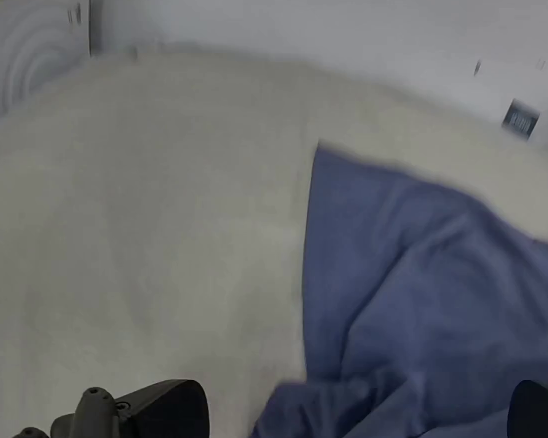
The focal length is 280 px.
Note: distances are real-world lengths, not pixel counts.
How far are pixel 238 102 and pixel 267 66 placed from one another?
1.080ft

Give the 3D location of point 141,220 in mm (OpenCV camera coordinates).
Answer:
(-143, -1, 291)

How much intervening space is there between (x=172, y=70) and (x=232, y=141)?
0.44 metres

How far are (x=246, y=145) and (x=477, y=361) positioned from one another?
39.1 centimetres

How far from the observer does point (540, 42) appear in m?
0.64

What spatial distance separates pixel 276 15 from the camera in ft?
2.91

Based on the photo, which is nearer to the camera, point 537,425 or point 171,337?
point 537,425

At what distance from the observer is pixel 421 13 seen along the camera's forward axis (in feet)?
2.48

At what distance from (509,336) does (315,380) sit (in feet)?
0.69

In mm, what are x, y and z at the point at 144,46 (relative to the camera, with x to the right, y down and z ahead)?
(-522, -634, 898)

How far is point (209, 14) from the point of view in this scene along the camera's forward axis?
921mm

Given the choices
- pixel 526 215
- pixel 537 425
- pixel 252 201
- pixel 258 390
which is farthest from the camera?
pixel 526 215

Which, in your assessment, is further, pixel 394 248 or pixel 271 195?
pixel 271 195

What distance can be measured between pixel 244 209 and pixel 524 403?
291mm

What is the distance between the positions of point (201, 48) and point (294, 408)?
1.07 metres

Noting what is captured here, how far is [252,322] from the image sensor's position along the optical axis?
0.728ft

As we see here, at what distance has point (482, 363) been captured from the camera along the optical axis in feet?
0.61

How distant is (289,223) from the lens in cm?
30.1

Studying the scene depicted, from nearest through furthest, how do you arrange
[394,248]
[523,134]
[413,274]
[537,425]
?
1. [537,425]
2. [413,274]
3. [394,248]
4. [523,134]

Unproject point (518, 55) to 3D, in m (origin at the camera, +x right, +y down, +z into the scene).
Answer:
(0.895, -0.708, 0.713)

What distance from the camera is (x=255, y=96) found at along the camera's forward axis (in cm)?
56.0

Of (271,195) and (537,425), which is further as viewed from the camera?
(271,195)

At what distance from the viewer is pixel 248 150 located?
0.40 metres
